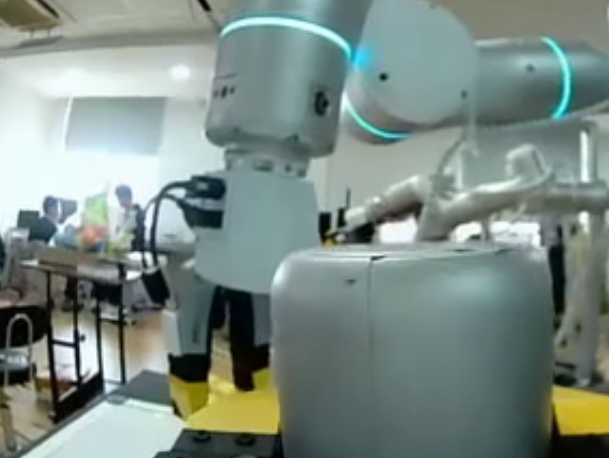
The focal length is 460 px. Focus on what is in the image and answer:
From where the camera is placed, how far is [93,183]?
4626mm

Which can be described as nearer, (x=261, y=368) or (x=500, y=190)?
(x=261, y=368)

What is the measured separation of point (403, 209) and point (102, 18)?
3427 mm

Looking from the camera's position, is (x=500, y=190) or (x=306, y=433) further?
(x=500, y=190)

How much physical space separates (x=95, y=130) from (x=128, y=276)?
335.5 cm

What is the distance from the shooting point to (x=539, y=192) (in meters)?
1.31

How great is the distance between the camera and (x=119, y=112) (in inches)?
183.68

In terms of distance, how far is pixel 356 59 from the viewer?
321 millimetres

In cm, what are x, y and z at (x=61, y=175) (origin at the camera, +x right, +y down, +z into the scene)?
(-281.3, -53.0, 464.3)

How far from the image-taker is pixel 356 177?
4.50 meters

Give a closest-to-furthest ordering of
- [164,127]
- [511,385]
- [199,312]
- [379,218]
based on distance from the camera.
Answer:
1. [511,385]
2. [199,312]
3. [379,218]
4. [164,127]

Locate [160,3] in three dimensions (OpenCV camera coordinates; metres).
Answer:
(-1.269, -1.745, 3.252)

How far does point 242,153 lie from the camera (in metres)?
0.30

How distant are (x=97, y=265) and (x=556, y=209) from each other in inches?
76.09

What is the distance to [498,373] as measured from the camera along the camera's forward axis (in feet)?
0.21

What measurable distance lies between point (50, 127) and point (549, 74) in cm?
547.0

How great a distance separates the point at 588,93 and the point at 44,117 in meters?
5.57

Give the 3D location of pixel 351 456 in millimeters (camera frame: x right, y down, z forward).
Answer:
(6, 38, 69)

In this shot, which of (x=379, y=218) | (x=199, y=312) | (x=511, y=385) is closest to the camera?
(x=511, y=385)

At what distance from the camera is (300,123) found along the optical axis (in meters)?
0.28

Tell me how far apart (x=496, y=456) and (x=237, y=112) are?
0.26 meters

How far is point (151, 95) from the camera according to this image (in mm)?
4670

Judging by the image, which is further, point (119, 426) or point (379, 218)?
point (379, 218)
